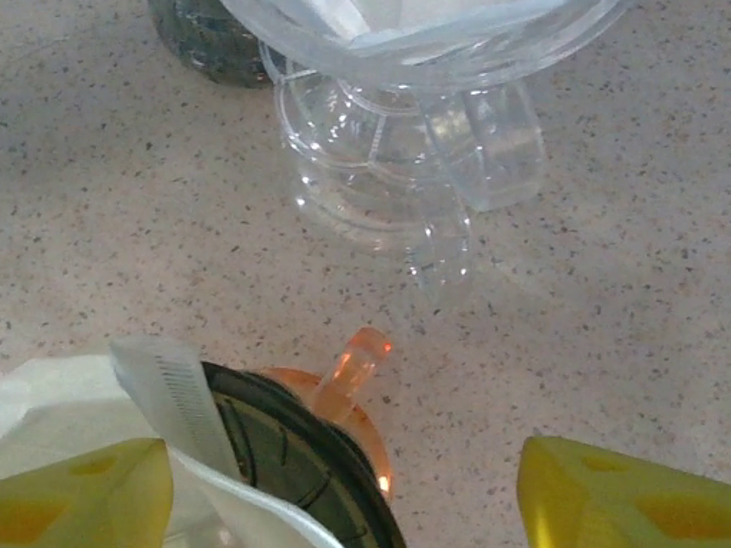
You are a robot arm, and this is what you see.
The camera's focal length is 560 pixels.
Which object lies further away from the lens, the surface at (153, 461) or the surface at (677, 365)?
surface at (677, 365)
What distance is there between the surface at (364, 291) and the surface at (677, 365), in inches? Just the number.
6.0
From where this photo was taken, how far away is the surface at (50, 150), in inches? Just the number.
11.2
Camera distance of the surface at (288, 172), in inches? Just the number.
11.2
